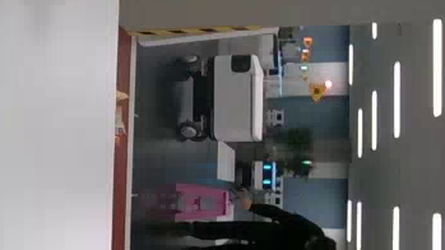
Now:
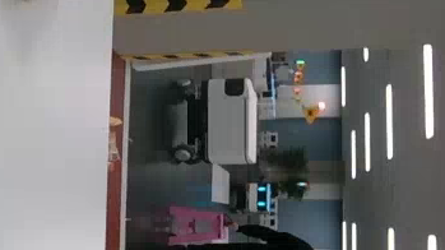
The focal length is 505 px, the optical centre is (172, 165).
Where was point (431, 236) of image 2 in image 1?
[436, 215]
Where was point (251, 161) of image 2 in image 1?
[257, 138]
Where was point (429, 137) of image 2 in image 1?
[436, 114]
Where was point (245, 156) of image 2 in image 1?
[251, 133]
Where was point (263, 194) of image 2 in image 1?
[268, 172]
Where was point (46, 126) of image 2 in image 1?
[55, 84]
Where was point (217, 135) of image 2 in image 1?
[223, 112]
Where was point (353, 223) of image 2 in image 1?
[359, 202]
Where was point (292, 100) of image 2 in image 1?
[299, 77]
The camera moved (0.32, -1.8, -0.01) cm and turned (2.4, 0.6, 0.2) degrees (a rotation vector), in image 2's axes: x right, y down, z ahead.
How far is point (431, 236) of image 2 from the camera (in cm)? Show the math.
Match in image 1: (436, 215)
Lens distortion: small
Without the rotation = (436, 215) rotated by (-2.4, -0.6, -0.2) degrees = (431, 235)
Disparity in y = 235 − 236 = -1 px, too small to triangulate
Depth by eye ≈ 583.4 cm
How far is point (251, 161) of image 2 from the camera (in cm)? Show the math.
Match in image 1: (257, 138)
Lens distortion: small
Without the rotation = (257, 138) rotated by (-2.4, -0.6, -0.2) degrees = (251, 159)
Disparity in y = 159 − 161 = -2 px, too small to triangulate
Depth by eye ≈ 440.3 cm
